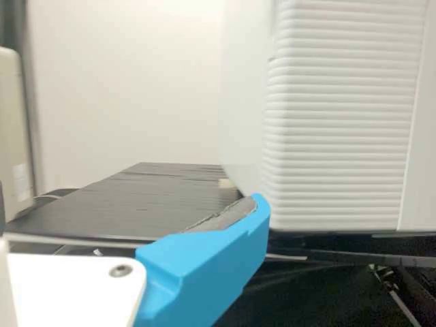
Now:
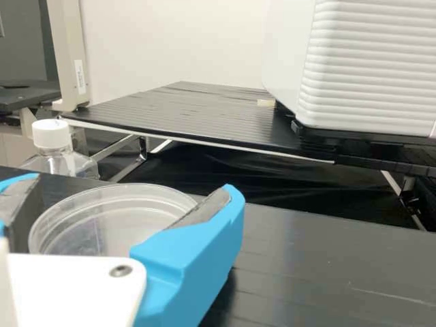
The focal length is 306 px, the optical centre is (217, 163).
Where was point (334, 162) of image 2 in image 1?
[306, 258]
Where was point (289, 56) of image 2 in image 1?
[244, 148]
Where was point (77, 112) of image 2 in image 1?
[17, 221]
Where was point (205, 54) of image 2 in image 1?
[164, 134]
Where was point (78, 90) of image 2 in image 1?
[18, 198]
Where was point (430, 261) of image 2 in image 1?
out of view
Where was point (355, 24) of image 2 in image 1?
[305, 128]
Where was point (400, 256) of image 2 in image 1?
out of view
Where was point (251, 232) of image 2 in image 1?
out of view
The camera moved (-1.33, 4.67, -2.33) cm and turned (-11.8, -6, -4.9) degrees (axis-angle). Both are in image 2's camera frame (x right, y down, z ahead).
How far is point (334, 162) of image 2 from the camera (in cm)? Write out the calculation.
In image 1: (306, 258)
Lens distortion: small
Without the rotation = (306, 258) rotated by (11.8, 6, 4.9) degrees = (331, 203)
Parallax in y = 203 - 162 = 41 px
Pixels from centre = 203 - 163 = 40 px
Depth = (focal length * move down - pixels from centre * move ahead) / parallax = (306 * 4.67 - 40 * (-2.33)) / 41 = (1429.02 - (-93.2)) / 41 = 1522.22 / 41 = 37.1 cm
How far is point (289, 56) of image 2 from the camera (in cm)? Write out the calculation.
In image 1: (244, 148)
Lens distortion: small
Without the rotation = (244, 148) rotated by (11.8, 6, 4.9) degrees = (282, 86)
Parallax in y = 86 - 56 = 30 px
Pixels from centre = 86 - 163 = -77 px
Depth = (focal length * move down - pixels from centre * move ahead) / parallax = (306 * 4.67 - (-77) * (-2.33)) / 30 = (1429.02 - 179.41) / 30 = 1249.61 / 30 = 41.7 cm
